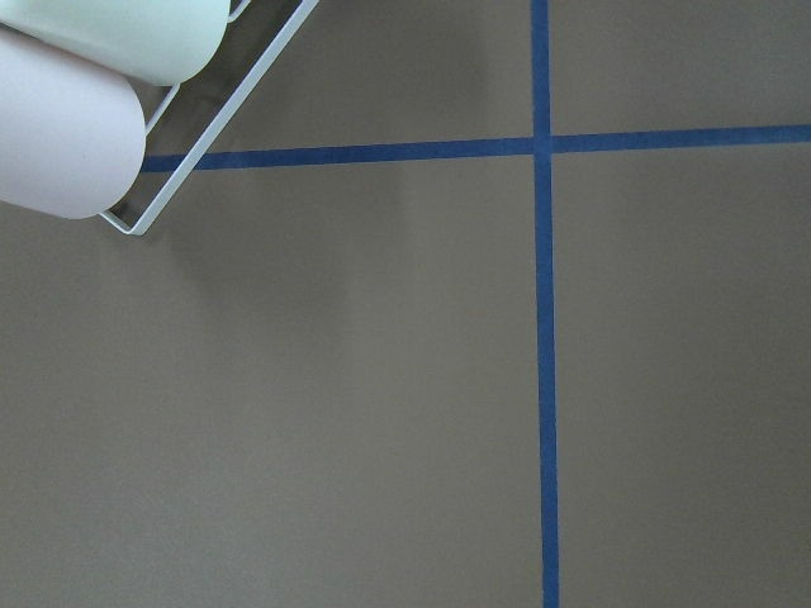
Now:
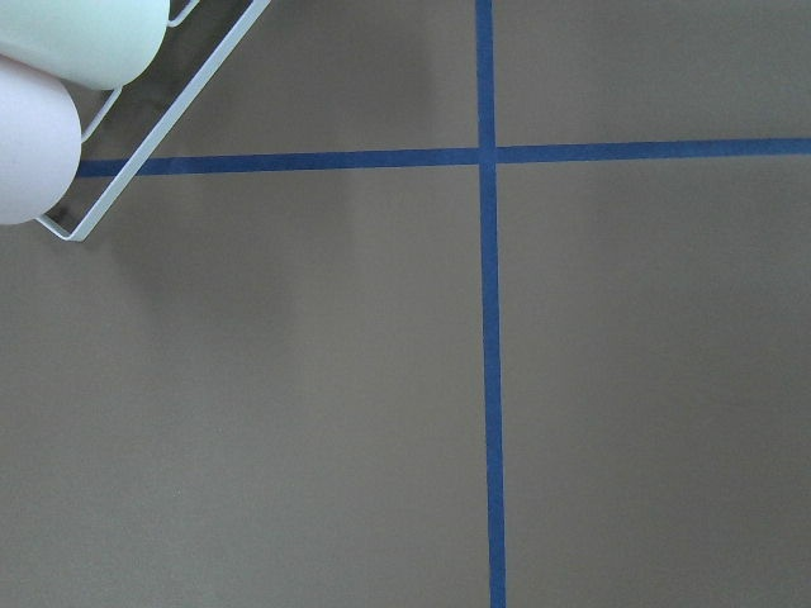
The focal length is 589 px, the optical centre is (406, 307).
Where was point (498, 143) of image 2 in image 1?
[553, 132]
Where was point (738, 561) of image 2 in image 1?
[802, 563]
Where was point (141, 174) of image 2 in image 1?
[198, 168]
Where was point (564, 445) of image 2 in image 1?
[620, 440]
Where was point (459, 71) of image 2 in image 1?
[513, 60]
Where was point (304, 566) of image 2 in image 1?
[356, 557]
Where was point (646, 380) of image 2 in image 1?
[707, 375]
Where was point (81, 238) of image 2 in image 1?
[141, 232]
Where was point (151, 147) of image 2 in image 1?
[208, 142]
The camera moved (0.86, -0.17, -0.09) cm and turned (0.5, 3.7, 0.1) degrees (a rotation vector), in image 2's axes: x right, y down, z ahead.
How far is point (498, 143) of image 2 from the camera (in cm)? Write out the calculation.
Match in image 1: (553, 132)
Lens distortion: small
Corrected for the turn = (553, 132) rotated by (-0.5, -3.7, -0.1) degrees = (513, 140)
Disparity in x = 513 − 498 = 15 px
Pixels from centre = 513 − 406 = 107 px
Depth = (focal length × move right − pixels from centre × move ahead) / disparity = (589 × 0.86 − 107 × (-0.09)) / 15 = (506.54 − (-9.63)) / 15 = 516.17 / 15 = 34.4 cm
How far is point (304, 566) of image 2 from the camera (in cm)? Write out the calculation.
Match in image 1: (356, 557)
Lens distortion: small
Corrected for the turn = (356, 557) rotated by (-0.5, -3.7, -0.1) degrees = (318, 565)
Disparity in x = 318 − 304 = 14 px
Pixels from centre = 318 − 406 = -88 px
Depth = (focal length × move right − pixels from centre × move ahead) / disparity = (589 × 0.86 − (-88) × (-0.09)) / 14 = (506.54 − 7.92) / 14 = 498.62 / 14 = 35.6 cm
